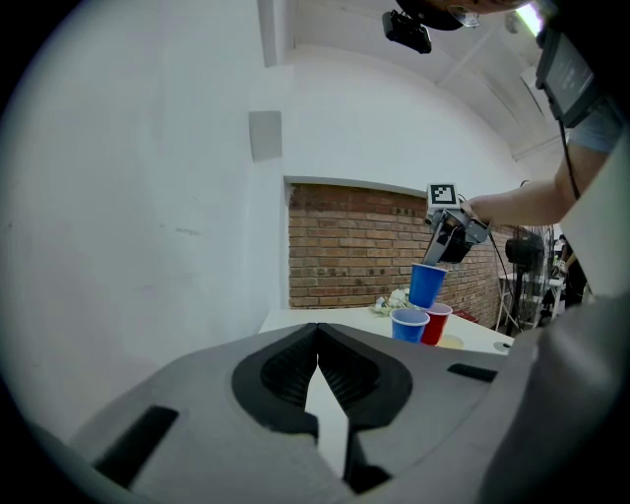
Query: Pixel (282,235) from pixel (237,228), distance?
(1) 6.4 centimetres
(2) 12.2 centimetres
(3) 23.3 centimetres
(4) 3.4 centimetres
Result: 3
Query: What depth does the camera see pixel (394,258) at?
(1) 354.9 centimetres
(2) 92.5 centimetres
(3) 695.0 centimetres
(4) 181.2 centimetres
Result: 2
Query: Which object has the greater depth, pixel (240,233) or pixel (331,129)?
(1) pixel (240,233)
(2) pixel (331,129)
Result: 2
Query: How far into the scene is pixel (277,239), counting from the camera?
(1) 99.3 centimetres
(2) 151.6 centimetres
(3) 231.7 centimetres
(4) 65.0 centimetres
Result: 4
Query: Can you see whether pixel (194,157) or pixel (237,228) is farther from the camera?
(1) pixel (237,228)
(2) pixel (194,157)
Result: 1
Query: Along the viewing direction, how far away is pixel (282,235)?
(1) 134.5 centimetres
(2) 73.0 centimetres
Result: 2
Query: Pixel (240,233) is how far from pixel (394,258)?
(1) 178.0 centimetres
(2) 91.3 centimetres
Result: 2
